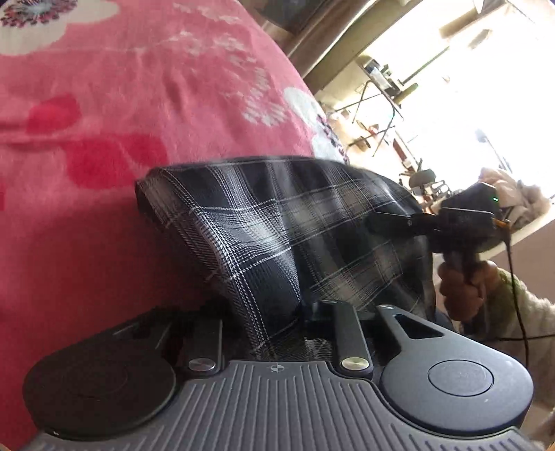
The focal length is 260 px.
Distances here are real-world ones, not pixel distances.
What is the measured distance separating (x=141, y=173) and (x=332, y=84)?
71.64 inches

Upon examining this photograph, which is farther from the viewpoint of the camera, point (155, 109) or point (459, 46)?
point (459, 46)

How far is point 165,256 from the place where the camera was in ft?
0.451

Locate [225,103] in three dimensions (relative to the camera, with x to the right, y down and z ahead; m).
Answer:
(-0.051, -0.123, 0.231)

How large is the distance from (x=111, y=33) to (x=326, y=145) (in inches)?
11.73

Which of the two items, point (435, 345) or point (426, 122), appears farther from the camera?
point (426, 122)

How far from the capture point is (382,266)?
0.199m

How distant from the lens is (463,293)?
0.241 m

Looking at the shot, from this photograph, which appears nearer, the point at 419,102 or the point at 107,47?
the point at 107,47

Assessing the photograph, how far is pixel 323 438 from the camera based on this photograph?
0.039 m

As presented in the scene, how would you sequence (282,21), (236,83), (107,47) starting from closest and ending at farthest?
(107,47)
(236,83)
(282,21)

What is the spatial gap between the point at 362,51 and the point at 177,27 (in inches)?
60.77

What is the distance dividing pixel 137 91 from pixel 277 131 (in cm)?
14.8

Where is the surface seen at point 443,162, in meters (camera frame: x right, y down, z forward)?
(1.776, -0.706, 2.312)

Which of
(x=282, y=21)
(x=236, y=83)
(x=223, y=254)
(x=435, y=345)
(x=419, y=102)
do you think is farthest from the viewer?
(x=419, y=102)

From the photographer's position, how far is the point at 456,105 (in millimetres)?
1981

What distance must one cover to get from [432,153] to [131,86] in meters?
2.926

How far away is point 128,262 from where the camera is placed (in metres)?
0.124

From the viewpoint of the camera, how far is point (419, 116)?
90.52 inches

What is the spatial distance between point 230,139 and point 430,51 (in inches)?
89.39

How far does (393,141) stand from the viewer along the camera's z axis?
2.554 metres

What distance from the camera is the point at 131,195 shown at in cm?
13.8

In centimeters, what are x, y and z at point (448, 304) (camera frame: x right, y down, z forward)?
(20.9, 9.1, 25.8)
